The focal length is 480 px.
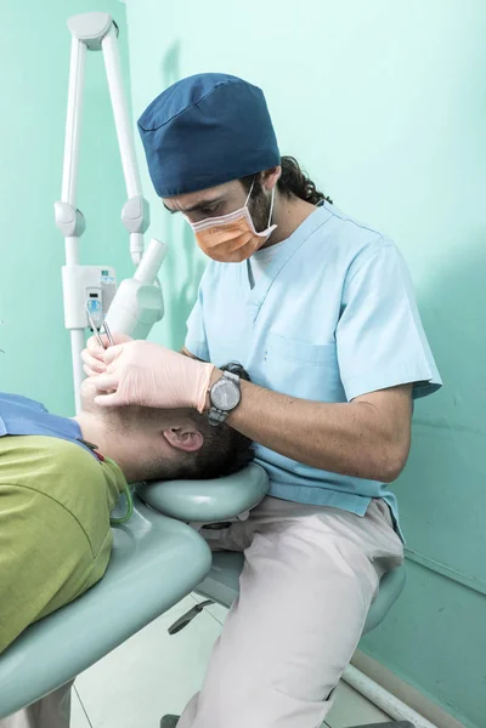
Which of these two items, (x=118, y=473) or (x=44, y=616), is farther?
(x=118, y=473)

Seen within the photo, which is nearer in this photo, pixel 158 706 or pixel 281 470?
pixel 281 470

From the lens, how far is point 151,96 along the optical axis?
218 centimetres

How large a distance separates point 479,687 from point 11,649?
124 cm

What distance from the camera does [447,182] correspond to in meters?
1.15

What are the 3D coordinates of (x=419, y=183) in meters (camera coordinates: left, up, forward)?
(-0.45, 0.45, 1.21)

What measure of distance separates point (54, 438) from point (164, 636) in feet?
4.14

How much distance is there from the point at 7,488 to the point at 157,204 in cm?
183

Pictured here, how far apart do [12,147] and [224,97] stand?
139 cm

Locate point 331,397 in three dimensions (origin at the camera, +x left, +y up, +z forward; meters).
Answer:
(-0.19, -0.07, 1.06)

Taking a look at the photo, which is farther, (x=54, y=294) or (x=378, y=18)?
(x=54, y=294)

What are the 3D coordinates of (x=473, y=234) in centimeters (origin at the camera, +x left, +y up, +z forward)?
(-54, 30, 112)

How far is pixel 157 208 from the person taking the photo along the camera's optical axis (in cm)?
225

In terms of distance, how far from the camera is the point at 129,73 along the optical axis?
227 cm

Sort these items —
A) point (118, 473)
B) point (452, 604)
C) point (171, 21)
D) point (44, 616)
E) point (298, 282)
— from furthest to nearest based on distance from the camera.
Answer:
1. point (171, 21)
2. point (452, 604)
3. point (298, 282)
4. point (118, 473)
5. point (44, 616)

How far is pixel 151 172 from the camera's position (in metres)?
1.03

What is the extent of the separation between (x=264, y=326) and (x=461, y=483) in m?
0.65

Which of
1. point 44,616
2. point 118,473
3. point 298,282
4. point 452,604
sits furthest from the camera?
point 452,604

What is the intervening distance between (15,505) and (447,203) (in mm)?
1115

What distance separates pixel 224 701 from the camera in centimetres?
77

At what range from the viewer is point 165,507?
0.93 metres

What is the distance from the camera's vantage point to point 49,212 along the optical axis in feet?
6.80

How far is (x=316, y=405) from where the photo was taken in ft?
2.89
